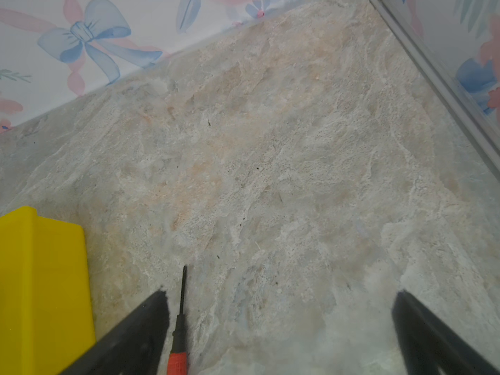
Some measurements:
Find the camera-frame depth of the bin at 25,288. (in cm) About 24.0 cm
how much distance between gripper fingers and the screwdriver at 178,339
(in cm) About 23.5 cm
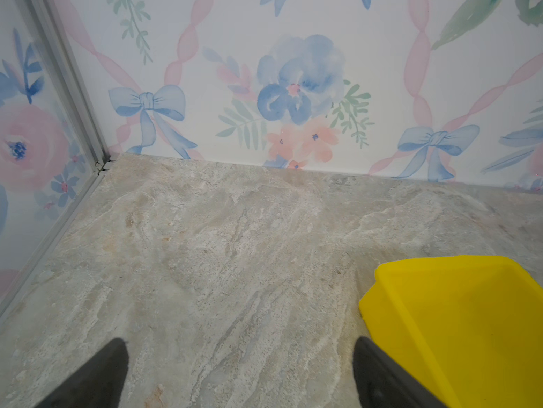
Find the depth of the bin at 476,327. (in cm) About 29.6 cm
